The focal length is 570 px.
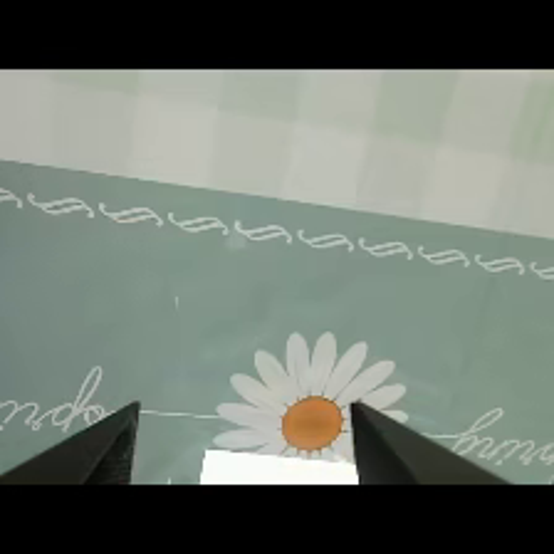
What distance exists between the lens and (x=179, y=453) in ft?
1.140

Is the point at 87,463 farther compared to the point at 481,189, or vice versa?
the point at 481,189

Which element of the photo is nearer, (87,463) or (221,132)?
(87,463)

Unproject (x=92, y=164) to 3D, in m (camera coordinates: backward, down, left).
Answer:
(-0.289, -0.074, 0.075)

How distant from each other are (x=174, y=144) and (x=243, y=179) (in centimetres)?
4.0

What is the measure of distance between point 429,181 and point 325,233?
6.4 centimetres

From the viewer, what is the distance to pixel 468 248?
1.083 ft

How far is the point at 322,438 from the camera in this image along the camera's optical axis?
1.174ft

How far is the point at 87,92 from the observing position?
0.278 m

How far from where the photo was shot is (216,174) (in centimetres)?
29.8

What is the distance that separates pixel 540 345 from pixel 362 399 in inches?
4.63

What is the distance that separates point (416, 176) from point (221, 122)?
0.111m

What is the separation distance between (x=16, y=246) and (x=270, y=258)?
136mm

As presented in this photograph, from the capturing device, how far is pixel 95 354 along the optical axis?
32.1 cm

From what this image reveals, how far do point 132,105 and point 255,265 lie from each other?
10.5 centimetres

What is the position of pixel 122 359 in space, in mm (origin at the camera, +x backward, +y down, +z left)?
(-324, 29, 67)

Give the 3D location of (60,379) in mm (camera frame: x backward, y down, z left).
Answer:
(-323, 40, 102)

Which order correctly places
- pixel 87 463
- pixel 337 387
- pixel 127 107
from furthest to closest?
pixel 337 387, pixel 127 107, pixel 87 463

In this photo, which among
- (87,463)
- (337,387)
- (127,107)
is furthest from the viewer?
(337,387)

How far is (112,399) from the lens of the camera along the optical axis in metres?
0.330

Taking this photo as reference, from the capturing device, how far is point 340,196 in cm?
31.1

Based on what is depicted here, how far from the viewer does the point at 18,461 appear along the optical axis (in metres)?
0.336

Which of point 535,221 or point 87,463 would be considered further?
point 535,221
